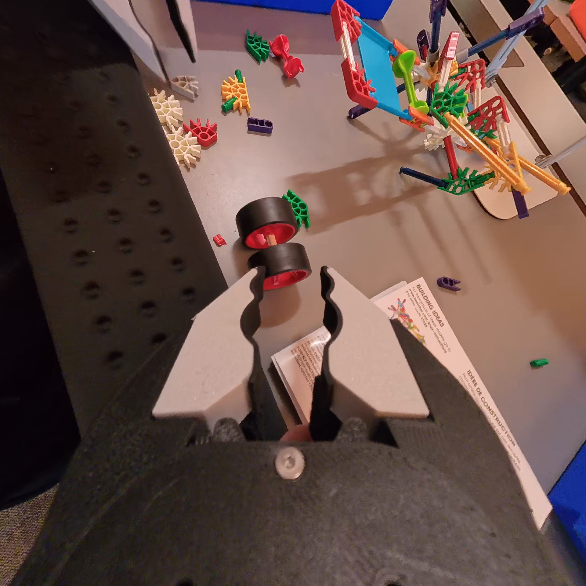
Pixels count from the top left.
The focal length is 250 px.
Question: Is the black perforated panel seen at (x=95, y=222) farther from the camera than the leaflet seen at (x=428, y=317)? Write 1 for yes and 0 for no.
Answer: 0

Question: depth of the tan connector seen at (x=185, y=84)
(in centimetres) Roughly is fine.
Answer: 22 centimeters

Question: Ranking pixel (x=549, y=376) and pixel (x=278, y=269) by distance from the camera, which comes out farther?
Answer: pixel (x=549, y=376)

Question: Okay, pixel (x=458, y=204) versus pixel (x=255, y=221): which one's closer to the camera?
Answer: pixel (x=255, y=221)

